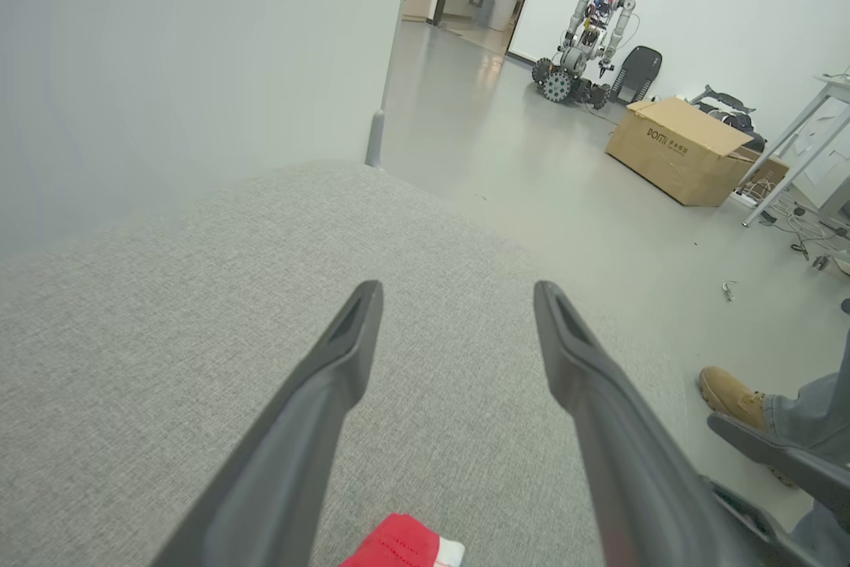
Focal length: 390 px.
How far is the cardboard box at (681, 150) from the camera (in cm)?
195.3
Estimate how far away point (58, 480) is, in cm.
15.7
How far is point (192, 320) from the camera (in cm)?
24.0
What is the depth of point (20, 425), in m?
0.17
